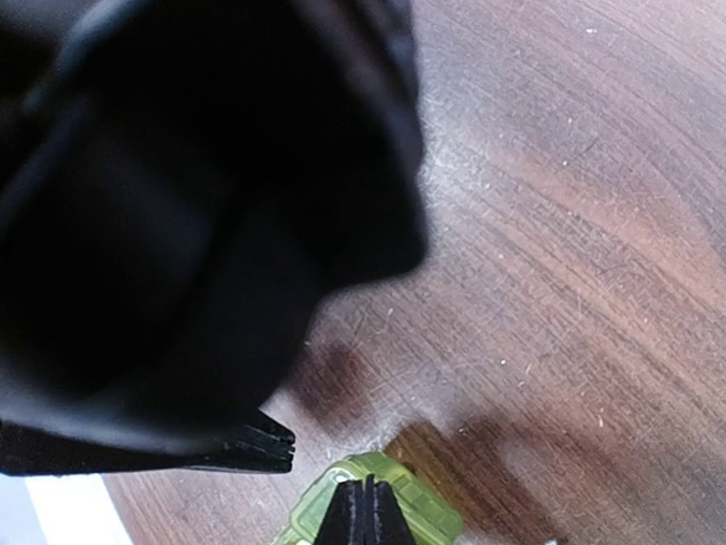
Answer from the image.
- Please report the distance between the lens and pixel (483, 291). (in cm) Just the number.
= 12.1
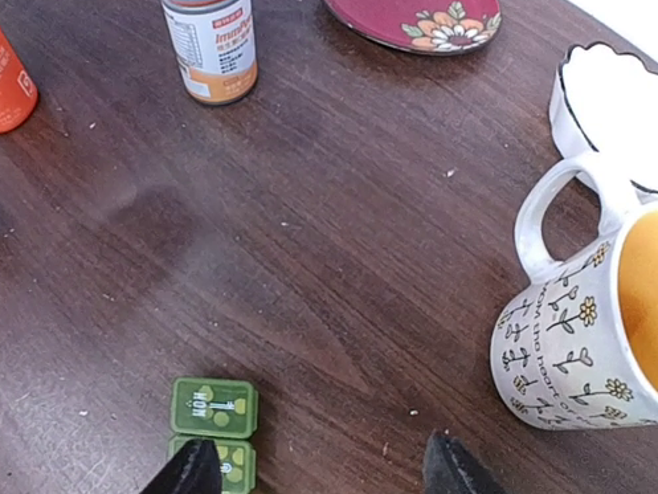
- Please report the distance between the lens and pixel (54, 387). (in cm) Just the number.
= 21.7
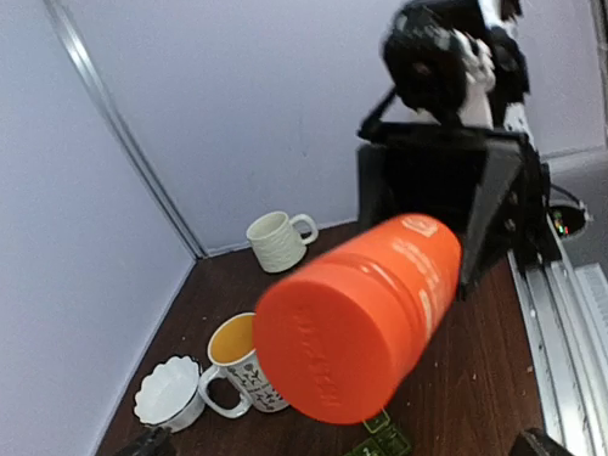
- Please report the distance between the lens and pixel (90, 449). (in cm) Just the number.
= 60.9
